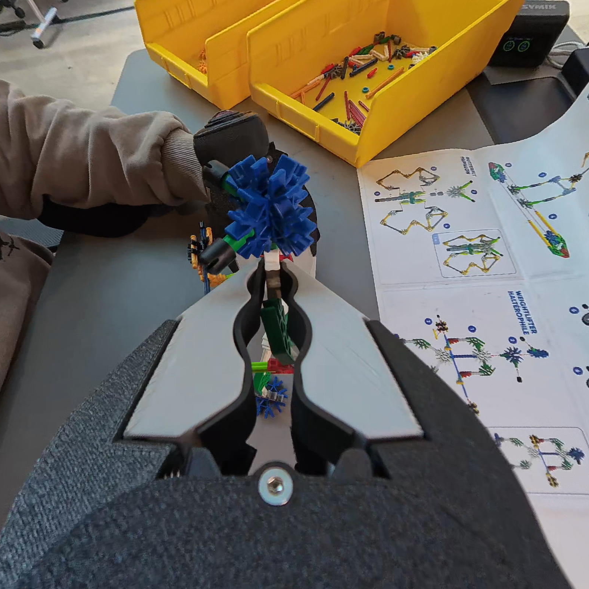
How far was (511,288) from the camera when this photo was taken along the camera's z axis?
0.310 meters

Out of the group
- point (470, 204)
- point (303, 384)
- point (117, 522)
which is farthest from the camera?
point (470, 204)

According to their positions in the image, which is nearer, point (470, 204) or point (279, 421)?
point (279, 421)

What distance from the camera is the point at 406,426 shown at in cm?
6.7

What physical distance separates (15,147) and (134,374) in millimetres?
416

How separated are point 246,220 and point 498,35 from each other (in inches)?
20.49

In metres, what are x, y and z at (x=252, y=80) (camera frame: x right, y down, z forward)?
(-0.061, -0.298, 0.417)

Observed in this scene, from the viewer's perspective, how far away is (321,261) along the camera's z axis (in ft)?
1.122

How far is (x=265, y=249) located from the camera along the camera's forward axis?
115 millimetres

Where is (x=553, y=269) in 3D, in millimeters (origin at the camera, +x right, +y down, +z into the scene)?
(250, -24, 311)

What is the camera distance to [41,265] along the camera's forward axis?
0.378 m

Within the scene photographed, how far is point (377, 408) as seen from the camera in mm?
71

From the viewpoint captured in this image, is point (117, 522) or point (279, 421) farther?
point (279, 421)

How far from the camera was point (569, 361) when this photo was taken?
0.901 feet

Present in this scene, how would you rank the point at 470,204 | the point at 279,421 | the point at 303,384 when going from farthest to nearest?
the point at 470,204, the point at 279,421, the point at 303,384

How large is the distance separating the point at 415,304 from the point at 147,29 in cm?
61.0

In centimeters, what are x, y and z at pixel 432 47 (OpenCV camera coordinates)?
(20.9, -37.9, 47.7)

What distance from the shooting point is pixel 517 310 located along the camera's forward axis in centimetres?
30.0

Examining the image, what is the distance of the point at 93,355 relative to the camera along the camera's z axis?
311mm

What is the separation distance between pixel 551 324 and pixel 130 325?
16.51 inches

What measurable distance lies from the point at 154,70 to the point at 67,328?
513 millimetres

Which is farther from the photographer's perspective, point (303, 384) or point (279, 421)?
point (279, 421)

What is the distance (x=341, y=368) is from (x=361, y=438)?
0.020 metres
